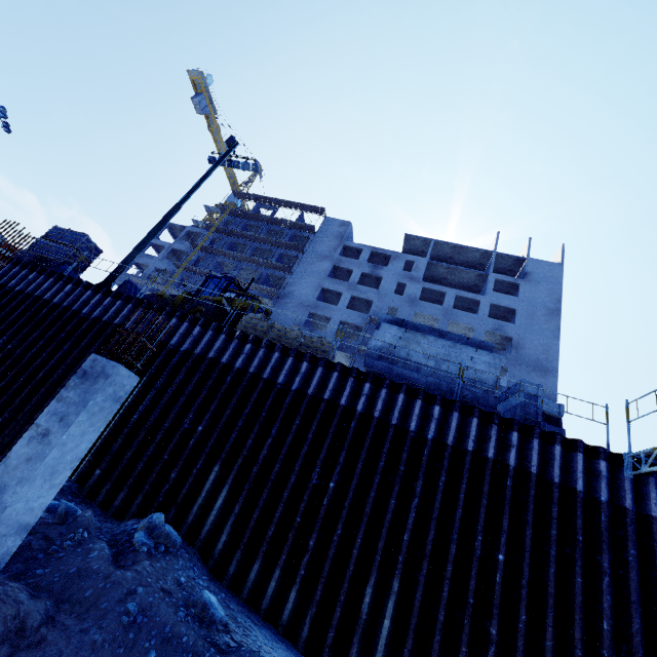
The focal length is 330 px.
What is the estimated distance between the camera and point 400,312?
39.2 meters

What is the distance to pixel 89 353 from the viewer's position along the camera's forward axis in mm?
10930

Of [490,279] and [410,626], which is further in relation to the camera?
[490,279]

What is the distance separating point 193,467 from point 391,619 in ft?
19.0

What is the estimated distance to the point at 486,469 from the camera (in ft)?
26.7

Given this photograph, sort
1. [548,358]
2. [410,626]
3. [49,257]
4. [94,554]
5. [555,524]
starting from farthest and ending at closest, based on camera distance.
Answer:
1. [548,358]
2. [49,257]
3. [555,524]
4. [410,626]
5. [94,554]

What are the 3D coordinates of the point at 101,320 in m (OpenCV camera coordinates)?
(-8.18, -0.28, 11.81)

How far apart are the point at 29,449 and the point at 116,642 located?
116 inches

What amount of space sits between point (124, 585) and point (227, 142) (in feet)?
63.7

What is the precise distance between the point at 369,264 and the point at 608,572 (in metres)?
39.2

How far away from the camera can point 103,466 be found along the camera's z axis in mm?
8938

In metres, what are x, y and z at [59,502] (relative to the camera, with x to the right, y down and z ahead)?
(-6.12, 3.95, 7.46)

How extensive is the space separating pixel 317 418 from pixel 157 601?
498 cm

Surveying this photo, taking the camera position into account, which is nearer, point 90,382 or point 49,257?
point 90,382

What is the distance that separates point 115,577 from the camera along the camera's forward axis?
17.4 feet

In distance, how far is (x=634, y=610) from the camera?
6.59 m

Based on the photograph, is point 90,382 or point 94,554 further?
point 94,554

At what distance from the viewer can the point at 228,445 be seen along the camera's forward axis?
897 centimetres

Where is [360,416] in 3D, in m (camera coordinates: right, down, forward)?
(0.90, 2.44, 9.15)

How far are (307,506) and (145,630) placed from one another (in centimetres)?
394

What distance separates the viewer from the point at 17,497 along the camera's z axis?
4.46m

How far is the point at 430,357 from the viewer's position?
1062cm

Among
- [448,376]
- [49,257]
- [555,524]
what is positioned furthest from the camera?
[49,257]
